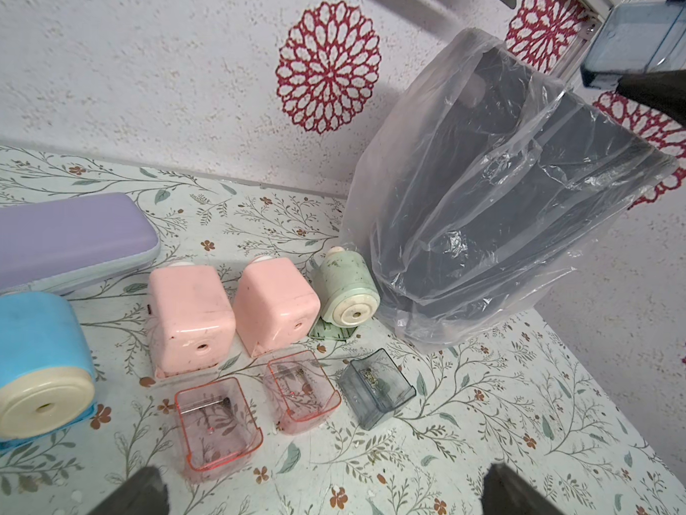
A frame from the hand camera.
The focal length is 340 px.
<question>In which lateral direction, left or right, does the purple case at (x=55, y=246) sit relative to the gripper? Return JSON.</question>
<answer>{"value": "left"}</answer>
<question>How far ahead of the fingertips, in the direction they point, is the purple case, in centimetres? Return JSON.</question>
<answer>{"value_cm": 19.6}</answer>
